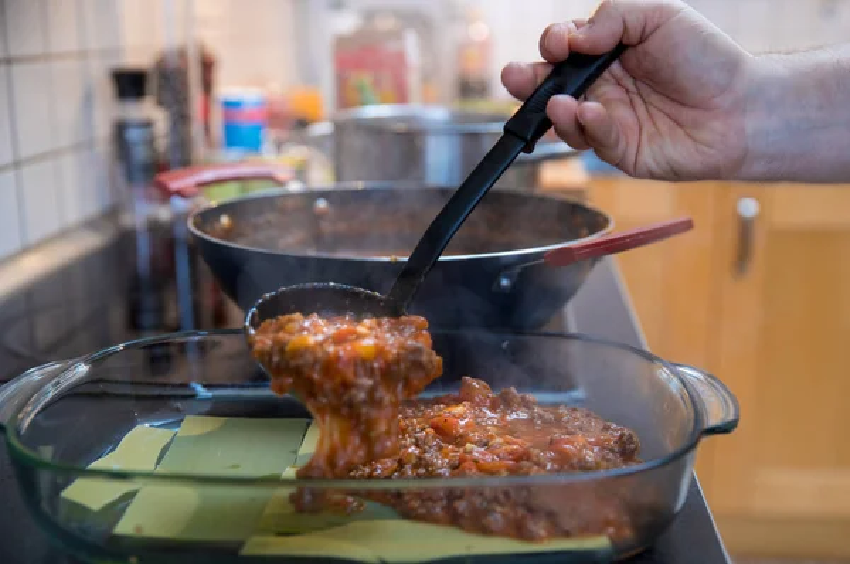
Measured from the camera, the stainless steel pot is 121.2 centimeters away.
Measured from the camera, the closer of the ladle and the spot at column 116, row 150 is the ladle.
The spot at column 601, row 27 appears at a camera distance of 91.2 centimeters.
Going straight from the spot at column 601, row 27 to the ladle at column 449, row 214 covers 16.7 centimeters.
